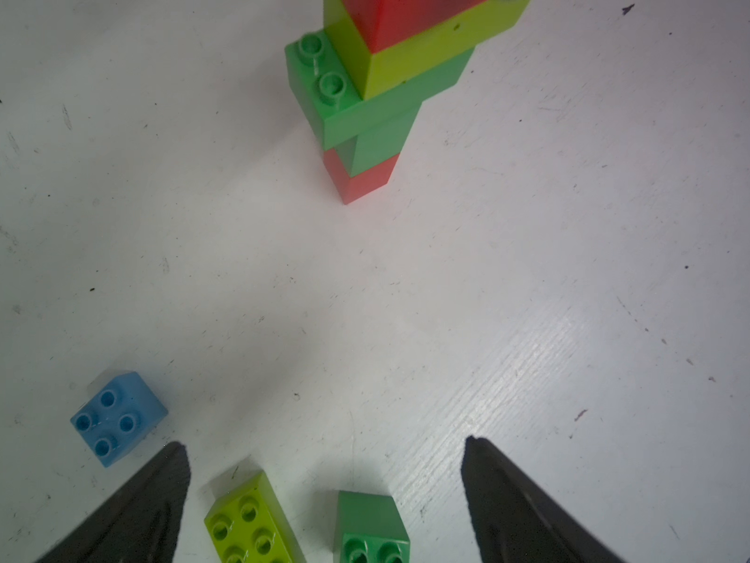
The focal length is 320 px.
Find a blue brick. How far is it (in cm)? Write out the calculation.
Pixel: (124, 411)
Opposite edges: (97, 393), (139, 441)
Size in the image = sqrt((139 - 97)^2 + (441 - 393)^2) = 64 px
Real size: about 3.2 cm
Depth = focal length * real size / size in the image = 320 * 3.2 / 64 = 16.0 cm
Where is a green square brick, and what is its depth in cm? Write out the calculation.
Pixel: (371, 534)
Opposite edges: (336, 527), (404, 527)
Size in the image = 404 - 336 = 68 px
Real size: about 3.4 cm
Depth = focal length * real size / size in the image = 320 * 3.4 / 68 = 16.0 cm
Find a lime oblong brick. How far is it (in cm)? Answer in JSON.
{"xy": [246, 522], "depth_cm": 15.9}
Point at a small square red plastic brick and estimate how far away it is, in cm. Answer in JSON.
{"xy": [356, 186], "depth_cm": 18.4}
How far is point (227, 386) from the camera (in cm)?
19.0
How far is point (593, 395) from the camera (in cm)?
19.3
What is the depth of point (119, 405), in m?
0.169
